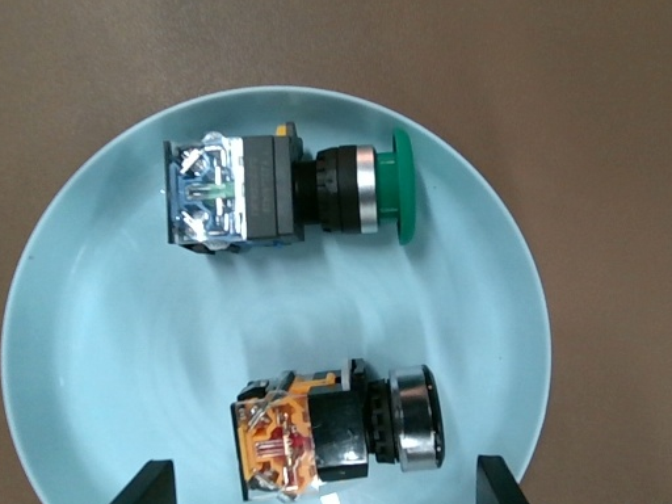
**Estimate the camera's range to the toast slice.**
I'd need a view that shows the toast slice, and this one doesn't.

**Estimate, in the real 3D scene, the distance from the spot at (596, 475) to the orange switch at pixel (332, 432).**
Roughly 0.109 m.

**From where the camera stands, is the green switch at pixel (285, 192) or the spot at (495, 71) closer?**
The green switch at pixel (285, 192) is closer.

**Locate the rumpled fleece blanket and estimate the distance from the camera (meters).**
No rumpled fleece blanket in view, so I can't say.

